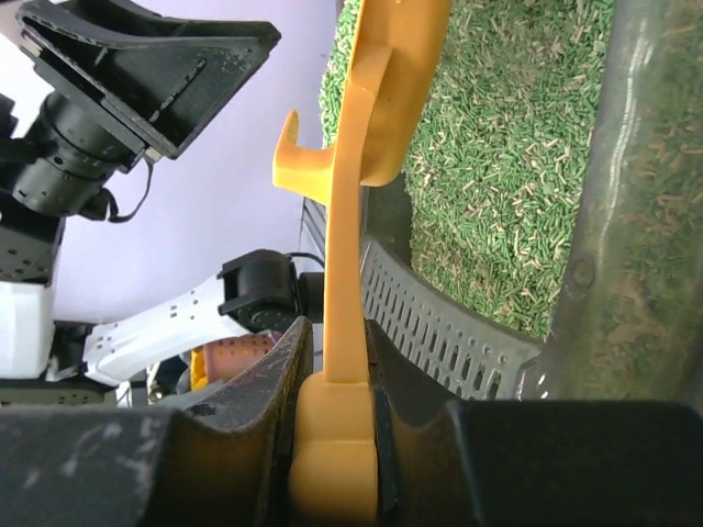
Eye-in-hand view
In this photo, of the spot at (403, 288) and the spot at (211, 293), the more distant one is the spot at (211, 293).
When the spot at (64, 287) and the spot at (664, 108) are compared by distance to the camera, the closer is the spot at (664, 108).
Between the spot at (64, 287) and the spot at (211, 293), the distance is seventeen inches.
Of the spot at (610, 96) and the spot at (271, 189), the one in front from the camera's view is the spot at (610, 96).
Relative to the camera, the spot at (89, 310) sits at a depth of thirty inches.
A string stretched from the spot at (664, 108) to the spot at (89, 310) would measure thirty-four inches.
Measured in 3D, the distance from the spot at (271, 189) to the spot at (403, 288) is twenty-two inches.
